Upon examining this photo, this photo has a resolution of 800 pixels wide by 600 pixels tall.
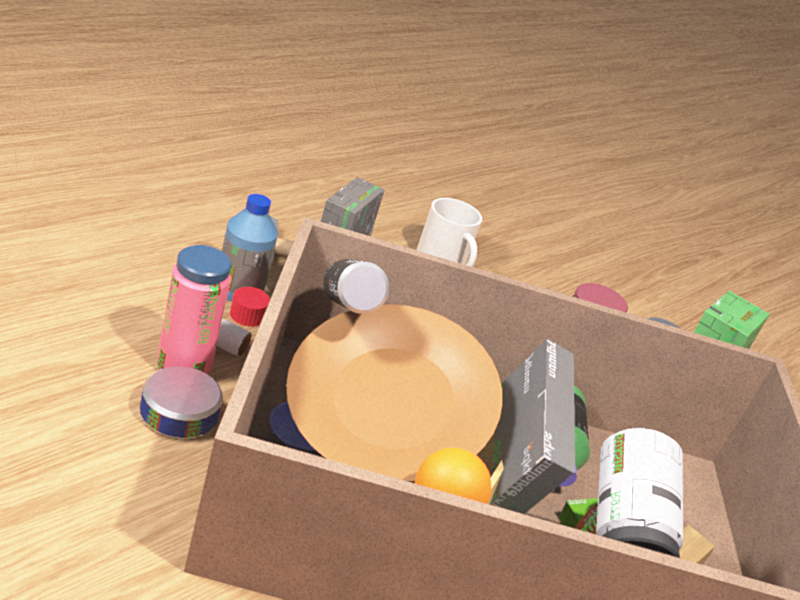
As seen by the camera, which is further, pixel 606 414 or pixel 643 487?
pixel 606 414

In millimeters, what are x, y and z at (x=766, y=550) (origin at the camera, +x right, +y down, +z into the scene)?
(398, 272, 1058)

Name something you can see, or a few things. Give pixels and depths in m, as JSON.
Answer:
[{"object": "jar", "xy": [194, 308], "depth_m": 1.043}, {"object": "can", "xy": [181, 402], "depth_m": 1.026}]

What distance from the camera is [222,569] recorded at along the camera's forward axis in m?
0.887

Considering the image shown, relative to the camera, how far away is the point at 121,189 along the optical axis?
140.6 cm

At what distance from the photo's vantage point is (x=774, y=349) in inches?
61.12

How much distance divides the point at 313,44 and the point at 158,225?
34.74 inches

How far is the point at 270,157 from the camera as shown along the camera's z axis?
1.616m

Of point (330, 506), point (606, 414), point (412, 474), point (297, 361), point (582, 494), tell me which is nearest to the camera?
point (330, 506)

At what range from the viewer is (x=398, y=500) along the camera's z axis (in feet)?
2.690

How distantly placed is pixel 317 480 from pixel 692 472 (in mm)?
601

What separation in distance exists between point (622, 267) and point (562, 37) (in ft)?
4.040

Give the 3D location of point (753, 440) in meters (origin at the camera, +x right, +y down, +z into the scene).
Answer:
(0.422, 0.168, 1.163)

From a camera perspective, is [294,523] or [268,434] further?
[268,434]

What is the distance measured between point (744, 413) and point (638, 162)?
958 millimetres

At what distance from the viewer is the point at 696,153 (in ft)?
7.234

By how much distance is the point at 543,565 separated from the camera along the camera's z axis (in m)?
0.843

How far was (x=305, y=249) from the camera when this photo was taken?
113.4 centimetres
